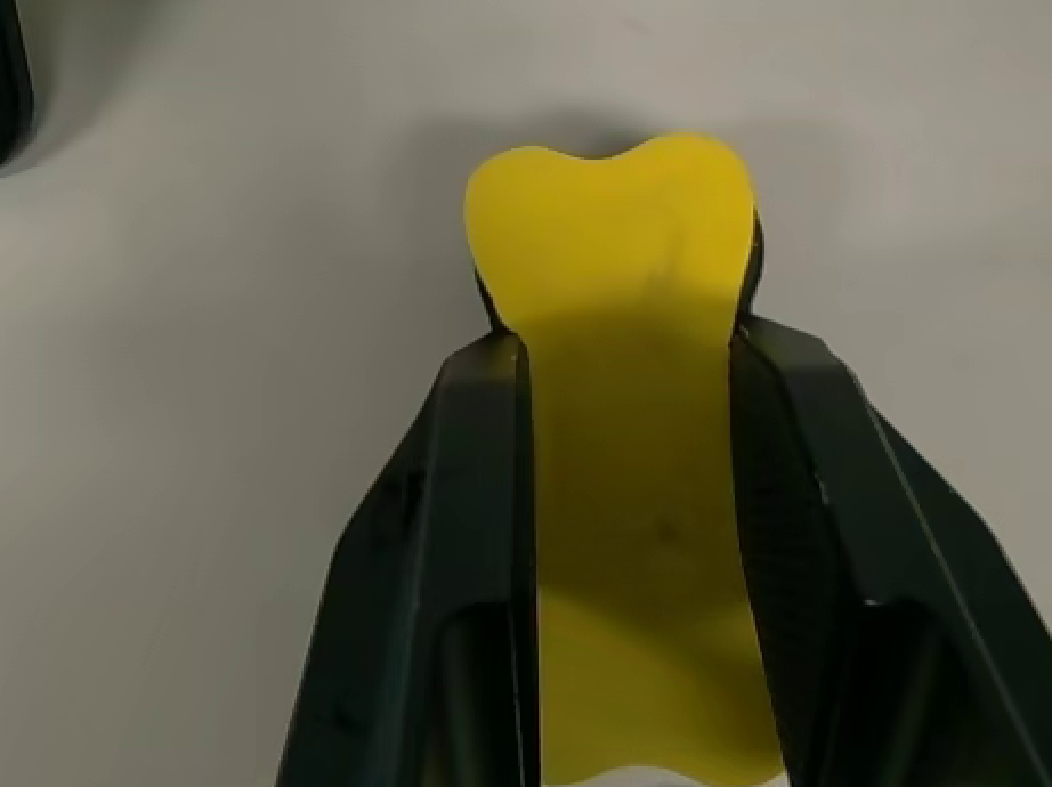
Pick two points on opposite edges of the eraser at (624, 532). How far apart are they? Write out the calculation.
True size ≈ 6.1 cm
Endpoints: (610, 156), (634, 769)
Apparent size = √((634 - 610)² + (769 - 156)²) = 613 px
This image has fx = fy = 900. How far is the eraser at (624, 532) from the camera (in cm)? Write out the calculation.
Depth = focal length × true size / apparent size = 900 × 6.1 / 613 = 9.0 cm
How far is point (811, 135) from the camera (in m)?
0.112
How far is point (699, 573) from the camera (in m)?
0.090
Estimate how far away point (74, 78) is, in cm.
10.8
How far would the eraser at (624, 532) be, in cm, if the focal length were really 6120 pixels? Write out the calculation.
Depth = focal length × true size / apparent size = 6120 × 6.1 / 613 = 60.9 cm
